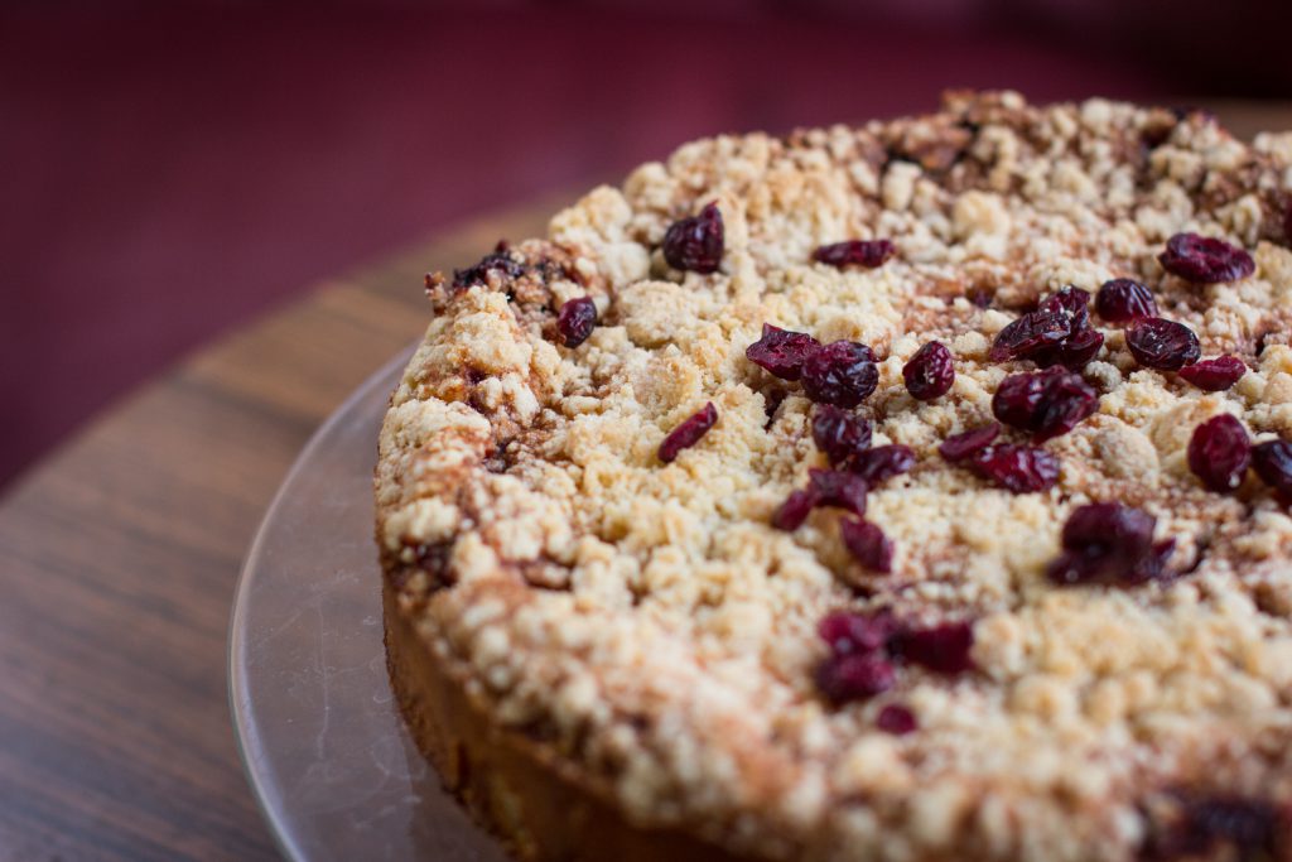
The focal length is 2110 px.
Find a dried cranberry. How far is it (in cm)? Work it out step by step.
Location: (1107, 545)
Edges: (1050, 564), (1151, 534)
Size in the image = sqrt((1151 - 1050)^2 + (564 - 534)^2) = 105 px
Actual size ≈ 1.6 cm
Depth = focal length * actual size / size in the image = 2110 * 1.6 / 105 = 32.2 cm
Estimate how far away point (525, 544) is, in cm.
32.5
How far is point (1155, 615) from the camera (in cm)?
31.1
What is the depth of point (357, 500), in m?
0.40
